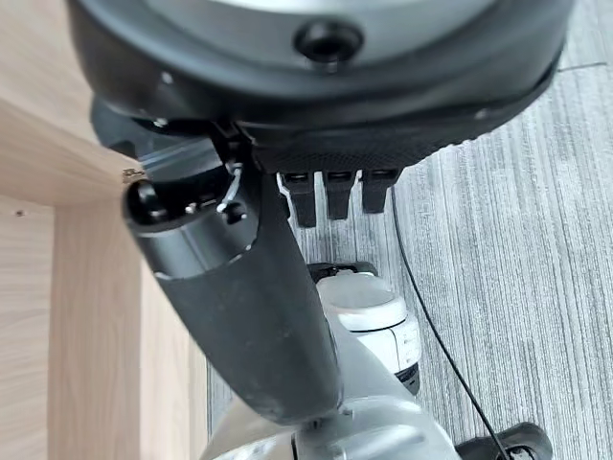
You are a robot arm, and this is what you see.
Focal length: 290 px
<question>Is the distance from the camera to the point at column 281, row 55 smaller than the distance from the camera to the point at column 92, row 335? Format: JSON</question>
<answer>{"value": true}</answer>
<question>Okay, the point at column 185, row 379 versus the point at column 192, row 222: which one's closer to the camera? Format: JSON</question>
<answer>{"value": "point at column 192, row 222"}</answer>
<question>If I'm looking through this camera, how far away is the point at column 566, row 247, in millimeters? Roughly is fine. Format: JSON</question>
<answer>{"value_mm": 548}</answer>
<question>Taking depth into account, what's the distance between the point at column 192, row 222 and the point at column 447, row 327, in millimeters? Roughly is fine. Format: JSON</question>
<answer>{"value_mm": 610}</answer>
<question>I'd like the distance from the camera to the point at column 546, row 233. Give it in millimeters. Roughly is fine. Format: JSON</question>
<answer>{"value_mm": 557}</answer>
